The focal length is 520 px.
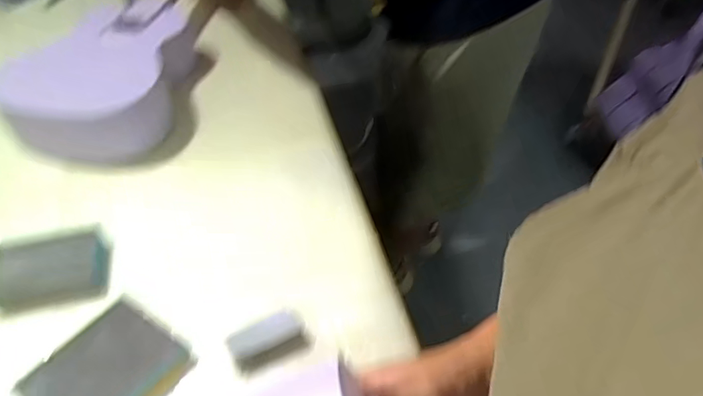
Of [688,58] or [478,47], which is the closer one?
[478,47]

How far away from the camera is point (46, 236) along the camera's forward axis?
22.16 inches

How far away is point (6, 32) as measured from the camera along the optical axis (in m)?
0.771

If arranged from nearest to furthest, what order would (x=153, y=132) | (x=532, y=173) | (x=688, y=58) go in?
(x=153, y=132) < (x=688, y=58) < (x=532, y=173)

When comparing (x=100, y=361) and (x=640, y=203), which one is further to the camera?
(x=100, y=361)

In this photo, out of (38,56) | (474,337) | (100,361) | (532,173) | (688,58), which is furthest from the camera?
(532,173)

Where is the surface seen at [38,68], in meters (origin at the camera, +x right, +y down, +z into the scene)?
(-0.441, -0.183, 0.781)

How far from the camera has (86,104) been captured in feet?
2.711

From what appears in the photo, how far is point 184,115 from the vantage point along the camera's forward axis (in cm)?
76.9

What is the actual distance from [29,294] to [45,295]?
1.5 cm

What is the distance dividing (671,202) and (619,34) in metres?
1.302

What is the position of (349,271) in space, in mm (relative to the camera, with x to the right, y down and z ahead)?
(-1, 80, 565)

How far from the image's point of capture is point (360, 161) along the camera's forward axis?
148.7 cm

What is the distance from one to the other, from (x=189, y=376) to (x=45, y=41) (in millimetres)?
564

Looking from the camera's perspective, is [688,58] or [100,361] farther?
[688,58]

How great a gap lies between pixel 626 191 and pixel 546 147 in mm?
1496

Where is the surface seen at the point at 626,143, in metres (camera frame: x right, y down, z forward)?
(0.110, -0.022, 0.203)

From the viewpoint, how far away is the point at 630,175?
0.199 metres

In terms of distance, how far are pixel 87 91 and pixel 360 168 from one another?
82.2cm

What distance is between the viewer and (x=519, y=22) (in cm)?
77.9

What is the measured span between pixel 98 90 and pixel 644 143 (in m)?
0.796

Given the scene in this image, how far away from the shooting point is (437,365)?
13.90 inches

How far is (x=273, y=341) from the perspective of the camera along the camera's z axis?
48.2 centimetres
